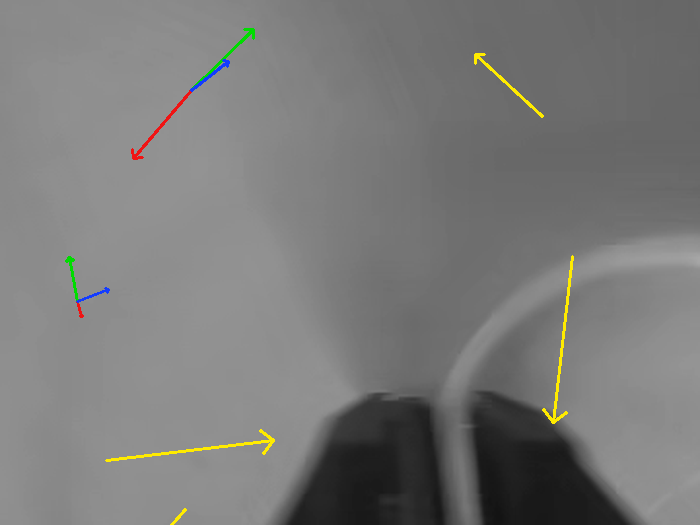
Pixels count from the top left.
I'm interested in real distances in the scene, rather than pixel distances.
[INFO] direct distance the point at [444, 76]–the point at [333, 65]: 1.4 centimeters
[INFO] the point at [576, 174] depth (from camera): 9.3 centimeters
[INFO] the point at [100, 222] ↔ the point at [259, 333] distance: 2.6 centimeters
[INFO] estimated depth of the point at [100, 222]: 10.4 centimeters
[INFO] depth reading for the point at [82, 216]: 10.4 centimeters
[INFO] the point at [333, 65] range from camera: 9.9 centimeters
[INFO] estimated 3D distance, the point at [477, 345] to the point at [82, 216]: 5.5 centimeters
